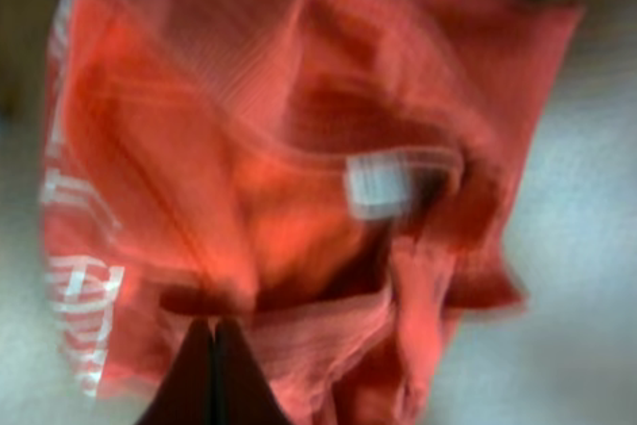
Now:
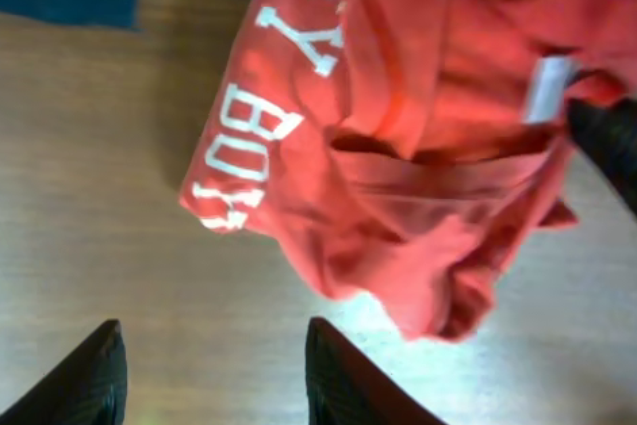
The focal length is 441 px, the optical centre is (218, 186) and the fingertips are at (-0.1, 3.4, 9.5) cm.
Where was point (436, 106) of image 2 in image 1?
[258, 233]
